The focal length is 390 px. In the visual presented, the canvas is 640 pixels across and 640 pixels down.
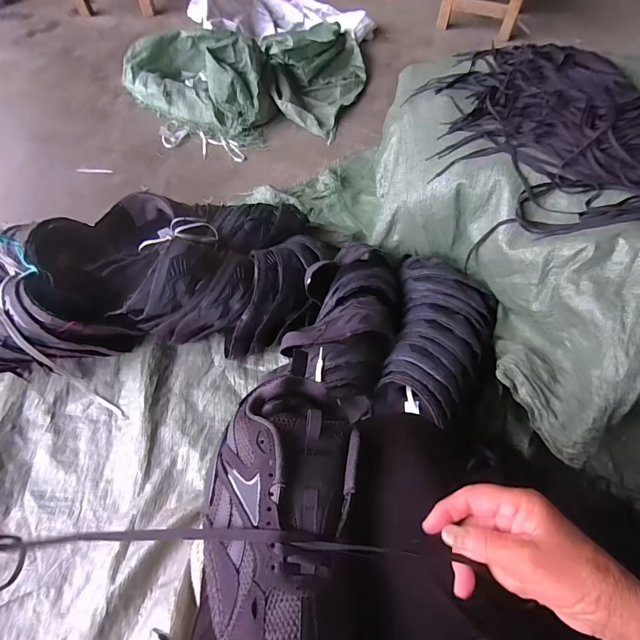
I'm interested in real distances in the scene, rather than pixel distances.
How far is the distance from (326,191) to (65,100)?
0.979 metres

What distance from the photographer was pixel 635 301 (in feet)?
1.821

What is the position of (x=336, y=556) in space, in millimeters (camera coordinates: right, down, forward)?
(13, 181, 296)

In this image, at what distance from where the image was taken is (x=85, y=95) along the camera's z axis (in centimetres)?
133.2

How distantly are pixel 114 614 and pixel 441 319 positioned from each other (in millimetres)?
724

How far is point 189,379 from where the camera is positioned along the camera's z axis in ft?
2.682

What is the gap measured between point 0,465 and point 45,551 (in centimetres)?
18.9

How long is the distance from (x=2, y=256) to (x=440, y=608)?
907mm

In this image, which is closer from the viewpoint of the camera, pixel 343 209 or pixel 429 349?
pixel 429 349

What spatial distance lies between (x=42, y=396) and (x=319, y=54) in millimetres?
1317

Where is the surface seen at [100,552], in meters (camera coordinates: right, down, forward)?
(-0.371, 0.393, 0.654)

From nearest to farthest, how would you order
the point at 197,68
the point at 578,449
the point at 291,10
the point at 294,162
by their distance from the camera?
the point at 578,449 → the point at 294,162 → the point at 197,68 → the point at 291,10

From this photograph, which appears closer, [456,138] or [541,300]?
[541,300]

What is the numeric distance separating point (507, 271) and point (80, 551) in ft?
2.932

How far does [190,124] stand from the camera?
123.3 centimetres

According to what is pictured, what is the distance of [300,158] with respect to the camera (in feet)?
3.851

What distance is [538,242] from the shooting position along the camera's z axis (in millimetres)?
644

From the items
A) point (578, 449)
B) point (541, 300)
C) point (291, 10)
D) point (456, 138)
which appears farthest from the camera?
point (291, 10)

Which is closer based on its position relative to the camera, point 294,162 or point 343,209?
point 343,209

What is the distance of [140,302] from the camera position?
705 mm

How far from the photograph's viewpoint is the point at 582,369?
587mm

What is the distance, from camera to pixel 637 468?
71.1 cm

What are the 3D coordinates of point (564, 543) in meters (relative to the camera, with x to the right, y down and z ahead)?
(0.163, 0.149, 0.258)
